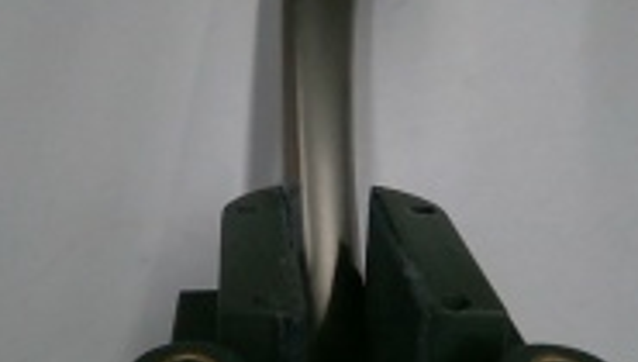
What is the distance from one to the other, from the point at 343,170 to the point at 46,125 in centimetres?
6.1

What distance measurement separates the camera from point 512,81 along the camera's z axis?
144 mm

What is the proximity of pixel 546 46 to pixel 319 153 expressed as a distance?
0.065 metres

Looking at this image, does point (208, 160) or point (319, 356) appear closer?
point (319, 356)

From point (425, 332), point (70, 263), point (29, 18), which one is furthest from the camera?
point (29, 18)

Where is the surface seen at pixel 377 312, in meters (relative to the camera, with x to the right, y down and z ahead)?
(0.007, 0.016, 0.089)

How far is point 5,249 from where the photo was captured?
12.3cm

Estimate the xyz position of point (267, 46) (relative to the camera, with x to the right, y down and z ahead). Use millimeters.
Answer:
(-10, -26, 144)

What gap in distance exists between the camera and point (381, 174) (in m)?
0.134

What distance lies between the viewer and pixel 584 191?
0.445 ft

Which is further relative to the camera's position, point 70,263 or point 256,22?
point 256,22

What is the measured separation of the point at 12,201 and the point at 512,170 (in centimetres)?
8.8

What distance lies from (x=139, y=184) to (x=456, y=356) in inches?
2.93

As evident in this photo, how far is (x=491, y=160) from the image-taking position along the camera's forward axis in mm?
137

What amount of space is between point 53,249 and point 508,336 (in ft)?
0.266

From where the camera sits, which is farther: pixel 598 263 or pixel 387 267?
pixel 598 263

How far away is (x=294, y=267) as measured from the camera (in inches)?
3.18

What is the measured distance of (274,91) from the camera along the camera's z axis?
0.139 metres

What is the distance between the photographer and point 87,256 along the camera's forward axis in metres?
0.124

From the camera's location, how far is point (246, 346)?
7.2 centimetres

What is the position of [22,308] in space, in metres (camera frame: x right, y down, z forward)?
(-0.049, 0.021, 0.119)

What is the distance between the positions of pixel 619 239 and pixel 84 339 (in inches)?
3.61

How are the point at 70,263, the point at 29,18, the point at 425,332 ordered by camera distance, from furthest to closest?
the point at 29,18 → the point at 70,263 → the point at 425,332
